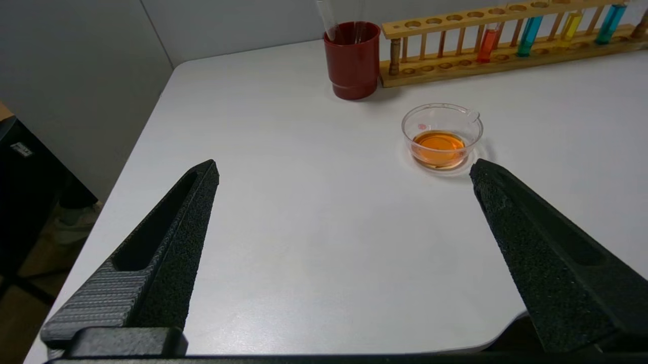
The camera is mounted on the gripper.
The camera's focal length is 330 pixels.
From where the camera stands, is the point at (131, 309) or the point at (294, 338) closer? The point at (131, 309)
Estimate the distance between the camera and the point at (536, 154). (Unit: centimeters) Roughly 37.1 cm
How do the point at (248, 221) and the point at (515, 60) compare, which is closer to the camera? The point at (248, 221)
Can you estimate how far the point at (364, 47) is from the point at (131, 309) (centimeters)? Roughly 44.3 cm
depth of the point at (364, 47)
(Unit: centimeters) Roughly 44.5 cm
